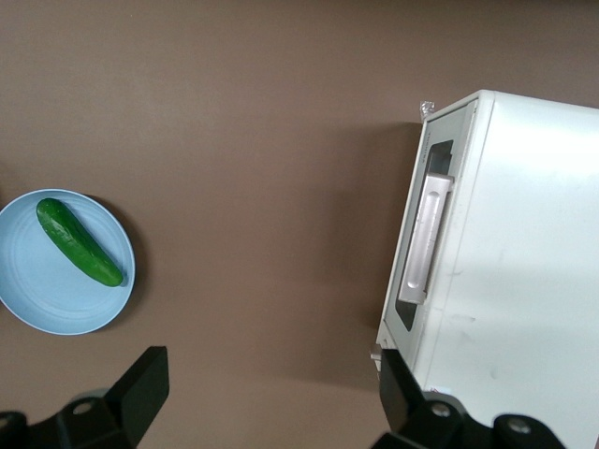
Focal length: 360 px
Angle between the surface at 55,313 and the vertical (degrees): 73
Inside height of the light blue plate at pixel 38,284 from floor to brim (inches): 0.6
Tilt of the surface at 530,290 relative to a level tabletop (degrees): 1
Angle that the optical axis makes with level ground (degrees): 81
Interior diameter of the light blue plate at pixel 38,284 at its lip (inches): 8.6
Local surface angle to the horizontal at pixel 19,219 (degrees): 23
